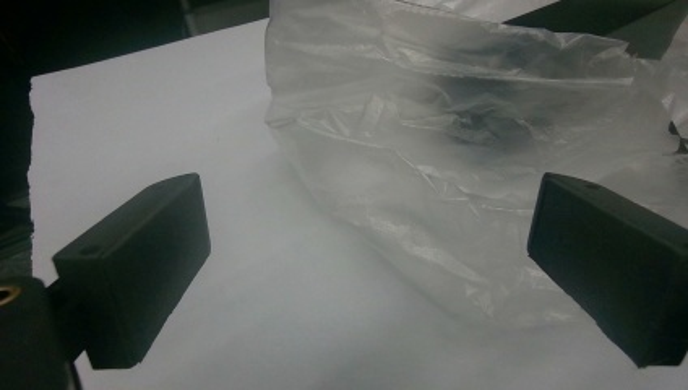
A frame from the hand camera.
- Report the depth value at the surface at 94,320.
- 6.3 cm
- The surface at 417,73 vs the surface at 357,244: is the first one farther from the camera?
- No
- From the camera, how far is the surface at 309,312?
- 14.5 cm
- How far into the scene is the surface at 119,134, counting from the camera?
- 25.1 cm
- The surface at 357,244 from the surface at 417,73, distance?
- 8.1 cm
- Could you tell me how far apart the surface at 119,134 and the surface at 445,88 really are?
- 23.1 cm
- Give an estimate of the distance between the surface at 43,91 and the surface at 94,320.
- 35.3 cm
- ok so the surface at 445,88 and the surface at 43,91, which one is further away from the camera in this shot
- The surface at 43,91
